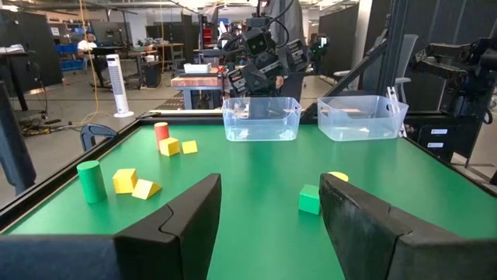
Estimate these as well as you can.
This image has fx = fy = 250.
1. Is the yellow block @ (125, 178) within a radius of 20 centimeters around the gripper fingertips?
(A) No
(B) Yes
A
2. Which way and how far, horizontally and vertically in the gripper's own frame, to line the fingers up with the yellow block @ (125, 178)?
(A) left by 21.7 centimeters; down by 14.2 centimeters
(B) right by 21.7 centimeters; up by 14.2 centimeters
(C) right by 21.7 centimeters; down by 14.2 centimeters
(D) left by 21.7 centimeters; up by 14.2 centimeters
A
